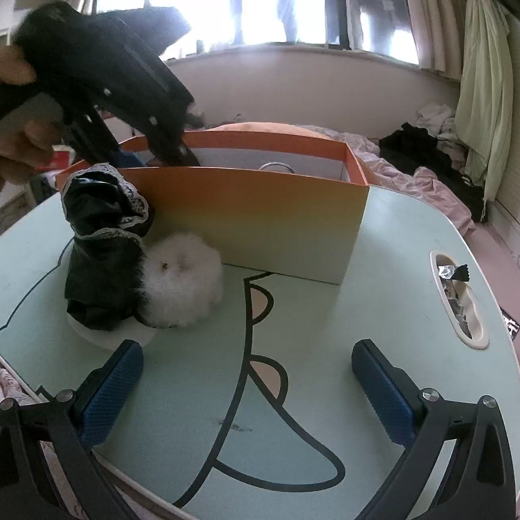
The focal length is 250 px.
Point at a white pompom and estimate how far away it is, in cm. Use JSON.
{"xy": [180, 288], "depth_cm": 11.8}
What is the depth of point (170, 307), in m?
0.121
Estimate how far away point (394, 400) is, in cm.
6.5
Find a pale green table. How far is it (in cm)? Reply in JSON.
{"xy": [400, 280], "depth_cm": 15.6}
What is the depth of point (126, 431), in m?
0.085
